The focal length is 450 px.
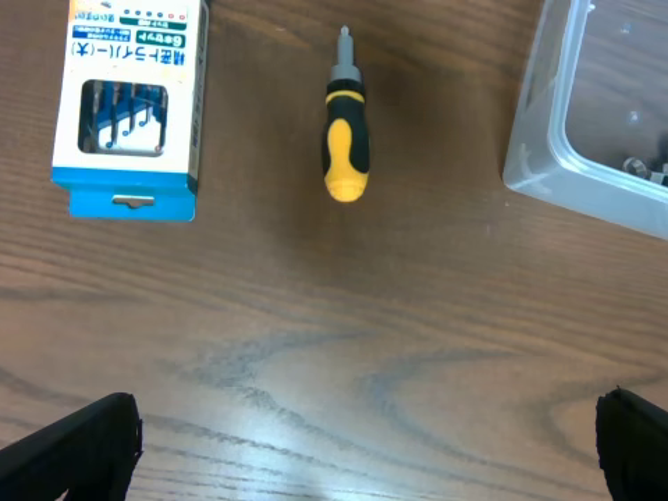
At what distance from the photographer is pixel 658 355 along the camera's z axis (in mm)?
292

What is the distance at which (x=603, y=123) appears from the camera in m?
0.305

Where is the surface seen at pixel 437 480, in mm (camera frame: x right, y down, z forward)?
(67, 148, 284)

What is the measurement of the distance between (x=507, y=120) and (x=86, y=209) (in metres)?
0.279

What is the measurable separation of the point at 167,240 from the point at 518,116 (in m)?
0.244

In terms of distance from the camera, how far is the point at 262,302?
0.959ft

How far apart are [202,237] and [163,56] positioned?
4.36 inches

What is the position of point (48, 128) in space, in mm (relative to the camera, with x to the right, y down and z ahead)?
(-178, -76, 300)

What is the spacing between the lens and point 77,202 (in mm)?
290

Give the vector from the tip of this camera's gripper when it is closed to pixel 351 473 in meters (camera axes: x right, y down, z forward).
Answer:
(0.003, 0.107, 0.189)

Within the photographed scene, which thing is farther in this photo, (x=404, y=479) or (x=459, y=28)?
(x=459, y=28)

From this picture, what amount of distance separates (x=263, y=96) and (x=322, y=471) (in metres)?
0.243

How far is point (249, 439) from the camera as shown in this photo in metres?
0.285

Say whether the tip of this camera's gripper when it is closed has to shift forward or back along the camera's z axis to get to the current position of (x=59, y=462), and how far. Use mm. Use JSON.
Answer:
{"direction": "back", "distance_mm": 19}

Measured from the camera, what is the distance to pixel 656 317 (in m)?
0.294

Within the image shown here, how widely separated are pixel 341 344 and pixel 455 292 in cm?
8.2

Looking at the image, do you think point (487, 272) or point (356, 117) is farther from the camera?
point (487, 272)

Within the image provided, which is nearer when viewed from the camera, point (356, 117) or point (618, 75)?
point (356, 117)

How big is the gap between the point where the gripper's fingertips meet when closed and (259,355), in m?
0.205

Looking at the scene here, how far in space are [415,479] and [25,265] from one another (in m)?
0.276

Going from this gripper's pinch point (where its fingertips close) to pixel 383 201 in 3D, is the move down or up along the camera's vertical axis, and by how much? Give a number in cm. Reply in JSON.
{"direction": "up", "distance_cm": 6.7}

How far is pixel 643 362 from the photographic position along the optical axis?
0.292 metres

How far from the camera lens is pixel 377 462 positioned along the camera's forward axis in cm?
28.5

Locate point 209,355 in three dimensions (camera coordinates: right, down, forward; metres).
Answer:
(-0.076, 0.065, 0.289)

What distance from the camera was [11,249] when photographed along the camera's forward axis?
29.3 cm
